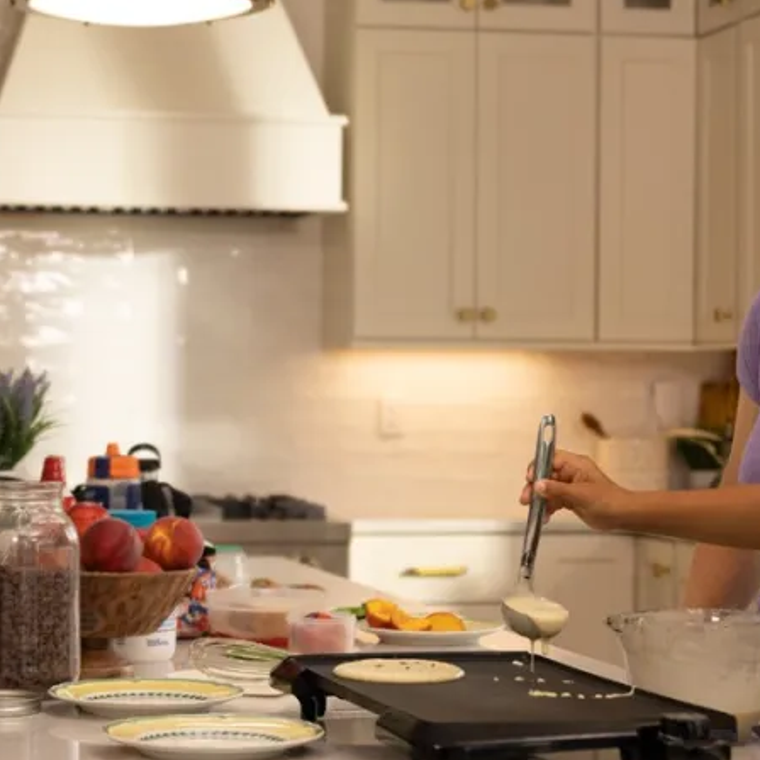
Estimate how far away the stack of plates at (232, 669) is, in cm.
242.2
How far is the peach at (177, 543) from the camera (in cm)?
237.3
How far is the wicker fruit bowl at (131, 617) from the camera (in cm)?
232.4
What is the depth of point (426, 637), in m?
2.473
